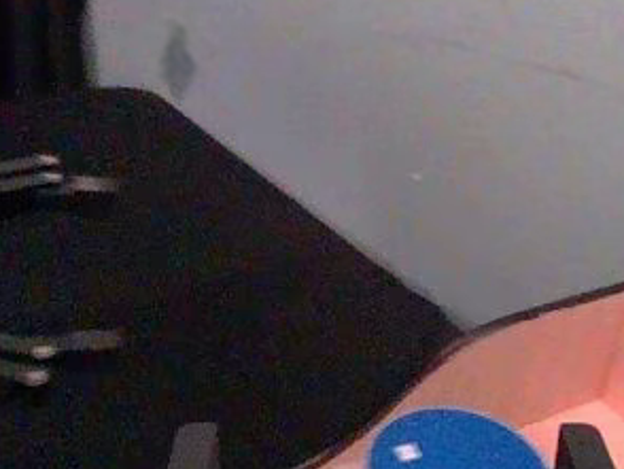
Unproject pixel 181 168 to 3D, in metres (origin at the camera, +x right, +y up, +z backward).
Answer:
(-0.108, 0.055, -0.699)

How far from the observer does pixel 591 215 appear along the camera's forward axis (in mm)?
421

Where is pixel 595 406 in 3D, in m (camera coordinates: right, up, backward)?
(0.117, -0.071, -0.343)

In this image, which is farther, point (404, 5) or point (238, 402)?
point (404, 5)

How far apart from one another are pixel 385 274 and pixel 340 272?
0.100 feet

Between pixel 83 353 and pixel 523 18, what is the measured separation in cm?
27.1

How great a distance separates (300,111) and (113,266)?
0.589ft

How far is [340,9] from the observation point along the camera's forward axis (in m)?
0.554

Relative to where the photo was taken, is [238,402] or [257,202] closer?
[238,402]

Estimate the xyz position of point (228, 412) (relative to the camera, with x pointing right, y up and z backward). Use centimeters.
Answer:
(-4.4, -9.4, -45.4)

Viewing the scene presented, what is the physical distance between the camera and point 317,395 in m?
0.469

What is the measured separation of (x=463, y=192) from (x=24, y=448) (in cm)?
27.8

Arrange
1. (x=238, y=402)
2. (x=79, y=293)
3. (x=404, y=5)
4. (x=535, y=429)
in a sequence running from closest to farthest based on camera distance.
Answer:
1. (x=535, y=429)
2. (x=238, y=402)
3. (x=404, y=5)
4. (x=79, y=293)

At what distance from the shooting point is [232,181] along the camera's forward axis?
0.683 meters

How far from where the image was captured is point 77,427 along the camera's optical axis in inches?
17.28

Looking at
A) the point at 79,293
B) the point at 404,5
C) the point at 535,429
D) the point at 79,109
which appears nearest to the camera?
the point at 535,429

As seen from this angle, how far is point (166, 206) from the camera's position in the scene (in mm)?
644

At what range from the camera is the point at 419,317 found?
0.535m

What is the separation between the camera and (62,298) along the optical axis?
0.533m

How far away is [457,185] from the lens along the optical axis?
504 mm

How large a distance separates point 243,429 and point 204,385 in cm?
4.1

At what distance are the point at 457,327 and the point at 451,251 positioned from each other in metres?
0.050

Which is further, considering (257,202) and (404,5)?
(257,202)
